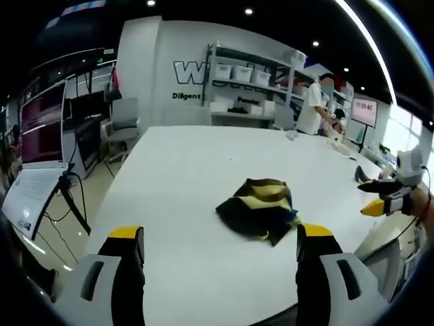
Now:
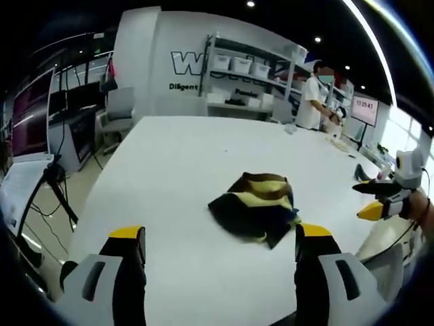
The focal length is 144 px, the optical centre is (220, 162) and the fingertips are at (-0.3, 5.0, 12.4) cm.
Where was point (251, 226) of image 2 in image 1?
[254, 226]
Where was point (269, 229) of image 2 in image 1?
[271, 228]
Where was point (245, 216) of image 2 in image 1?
[249, 218]
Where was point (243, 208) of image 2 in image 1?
[246, 210]
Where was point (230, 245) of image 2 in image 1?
[234, 245]
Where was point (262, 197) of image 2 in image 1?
[263, 199]
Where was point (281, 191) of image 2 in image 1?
[281, 194]
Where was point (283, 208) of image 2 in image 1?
[283, 209]
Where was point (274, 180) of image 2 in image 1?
[274, 185]
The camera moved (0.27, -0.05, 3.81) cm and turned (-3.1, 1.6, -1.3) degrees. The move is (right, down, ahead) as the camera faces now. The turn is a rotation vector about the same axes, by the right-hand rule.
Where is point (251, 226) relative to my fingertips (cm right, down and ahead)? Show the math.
Match in image 1: (254, 226)
Lens distortion: small
Corrected for the turn = (254, 226) rotated by (3.1, -1.6, 1.3) degrees = (248, 217)
Shift in y = 217 − 226 = -9 px, too small to triangulate
Depth ≈ 27.6 cm
Right of the camera ≈ 6.6 cm
Down from the camera ≈ 13.2 cm
From the fingertips = (right, down, depth) − fingertips = (6.6, 13.2, 27.6) − (-0.3, 5.0, 12.4) = (6.9, 8.2, 15.2) cm
Would closing now pinch that exact spot? no
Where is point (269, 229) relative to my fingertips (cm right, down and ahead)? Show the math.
Match in image 1: (271, 228)
Lens distortion: too large to triangulate
Depth ≈ 27.8 cm
Right of the camera ≈ 10.8 cm
Down from the camera ≈ 14.5 cm
From the fingertips = (right, down, depth) − fingertips = (10.8, 14.5, 27.8) − (-0.3, 5.0, 12.4) = (11.1, 9.5, 15.4) cm
Would closing now pinch that exact spot? no
